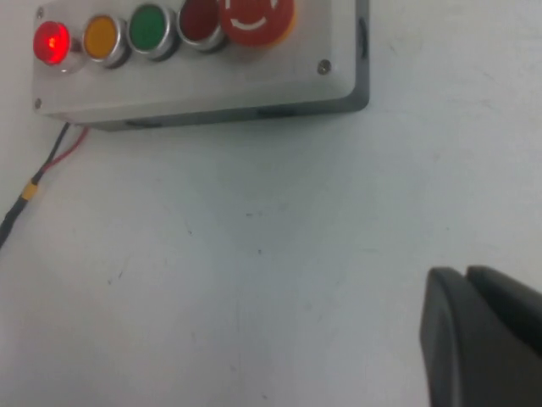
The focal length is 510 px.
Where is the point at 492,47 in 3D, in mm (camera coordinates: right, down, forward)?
(123, -87, 277)

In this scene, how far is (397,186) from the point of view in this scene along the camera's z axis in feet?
0.97

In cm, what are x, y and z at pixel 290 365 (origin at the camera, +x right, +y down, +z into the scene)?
(1.6, 9.7, 31.9)

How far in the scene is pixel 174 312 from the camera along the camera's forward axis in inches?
14.09

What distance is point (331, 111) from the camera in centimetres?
30.8

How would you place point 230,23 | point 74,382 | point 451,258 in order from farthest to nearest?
point 74,382 > point 451,258 > point 230,23

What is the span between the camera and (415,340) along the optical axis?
288mm

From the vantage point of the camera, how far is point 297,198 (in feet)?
1.05

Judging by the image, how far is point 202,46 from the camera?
26.6 cm

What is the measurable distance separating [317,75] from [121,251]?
0.21m

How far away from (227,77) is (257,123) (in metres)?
0.07

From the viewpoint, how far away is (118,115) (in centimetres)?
31.4

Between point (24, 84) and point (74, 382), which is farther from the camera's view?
point (24, 84)

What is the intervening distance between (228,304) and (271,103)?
139mm

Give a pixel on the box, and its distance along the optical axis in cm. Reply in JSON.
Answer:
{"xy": [212, 80], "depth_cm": 27.3}

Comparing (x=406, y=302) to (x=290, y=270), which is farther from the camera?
(x=290, y=270)

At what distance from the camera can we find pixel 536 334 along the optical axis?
0.222ft

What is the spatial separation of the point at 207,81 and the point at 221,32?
0.087 feet
